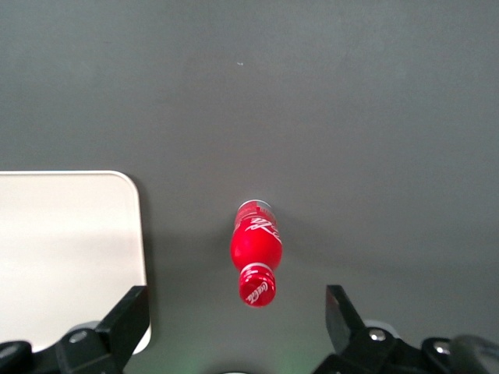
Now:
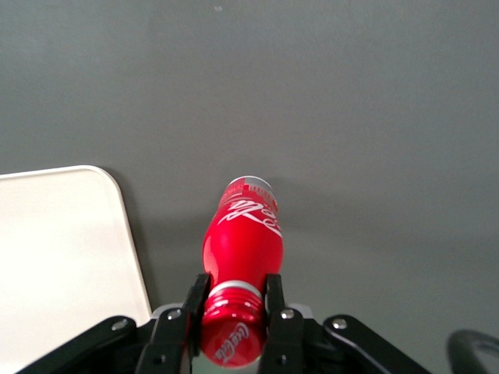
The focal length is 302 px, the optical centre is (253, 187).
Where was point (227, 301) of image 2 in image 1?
[256, 270]
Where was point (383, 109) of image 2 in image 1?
[354, 153]
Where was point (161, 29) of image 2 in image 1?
[193, 72]
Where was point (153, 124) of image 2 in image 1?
[176, 144]
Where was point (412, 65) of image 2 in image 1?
[377, 124]
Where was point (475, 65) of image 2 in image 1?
[420, 129]
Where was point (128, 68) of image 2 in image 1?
[161, 98]
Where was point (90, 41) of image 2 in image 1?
[133, 73]
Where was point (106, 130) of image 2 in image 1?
[134, 144]
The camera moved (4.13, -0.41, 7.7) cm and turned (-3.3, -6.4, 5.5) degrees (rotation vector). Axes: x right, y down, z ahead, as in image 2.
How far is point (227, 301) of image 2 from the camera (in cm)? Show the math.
Same point in image 1: (256, 270)
Lens distortion: small
Corrected for the turn = (256, 270) rotated by (3.3, 6.4, -5.5) degrees = (297, 250)
Disparity in x = 297 − 227 = 70 px
Pixels from centre = 297 − 253 = 44 px
Depth = (focal length × move right − pixels from centre × move ahead) / disparity = (302 × 4.13 − 44 × 7.7) / 70 = (1247.26 − 338.8) / 70 = 908.46 / 70 = 13.0 cm
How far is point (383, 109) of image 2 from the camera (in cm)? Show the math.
Same point in image 1: (354, 153)
Lens distortion: small
Corrected for the turn = (354, 153) rotated by (3.3, 6.4, -5.5) degrees = (389, 122)
Disparity in y = 122 − 109 = 13 px
Pixels from centre = 122 − 187 = -65 px
Depth = (focal length × move down − pixels from centre × move ahead) / disparity = (302 × (-0.41) − (-65) × 7.7) / 13 = (-123.82 − (-500.5)) / 13 = 376.68 / 13 = 29.0 cm
